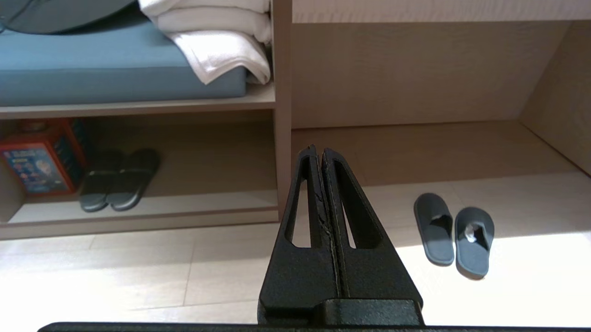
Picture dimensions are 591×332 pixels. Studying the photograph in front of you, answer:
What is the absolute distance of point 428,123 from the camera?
4.607 ft

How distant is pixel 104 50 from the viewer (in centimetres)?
67.2

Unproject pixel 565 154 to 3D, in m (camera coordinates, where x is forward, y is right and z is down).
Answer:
(1.215, 1.106, -0.047)

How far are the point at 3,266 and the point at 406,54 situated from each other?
1502 millimetres

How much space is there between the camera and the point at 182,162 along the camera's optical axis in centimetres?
106.5

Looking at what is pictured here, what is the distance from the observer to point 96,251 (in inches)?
34.18

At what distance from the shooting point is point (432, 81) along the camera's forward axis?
4.188ft

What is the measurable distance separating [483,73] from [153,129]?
1.41 m

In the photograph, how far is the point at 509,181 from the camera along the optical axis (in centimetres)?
111.6

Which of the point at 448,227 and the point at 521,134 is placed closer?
the point at 448,227

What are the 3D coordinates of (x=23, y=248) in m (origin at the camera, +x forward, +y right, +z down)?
(0.869, -0.810, 0.245)

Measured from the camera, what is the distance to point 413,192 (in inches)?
41.94

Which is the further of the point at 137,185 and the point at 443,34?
the point at 443,34

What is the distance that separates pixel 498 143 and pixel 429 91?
1.246 ft

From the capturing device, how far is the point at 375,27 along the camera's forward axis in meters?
1.09

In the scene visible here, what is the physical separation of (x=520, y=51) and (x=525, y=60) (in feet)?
0.18

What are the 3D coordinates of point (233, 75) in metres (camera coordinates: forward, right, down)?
(0.669, -0.144, -0.202)

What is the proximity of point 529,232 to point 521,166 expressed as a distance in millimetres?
360

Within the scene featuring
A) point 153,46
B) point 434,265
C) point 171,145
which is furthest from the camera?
point 171,145

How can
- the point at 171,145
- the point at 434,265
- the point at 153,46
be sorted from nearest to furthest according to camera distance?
the point at 153,46 → the point at 434,265 → the point at 171,145

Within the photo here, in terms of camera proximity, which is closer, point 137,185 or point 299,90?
point 137,185

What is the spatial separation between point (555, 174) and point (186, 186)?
138.1 centimetres

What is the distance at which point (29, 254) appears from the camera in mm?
856
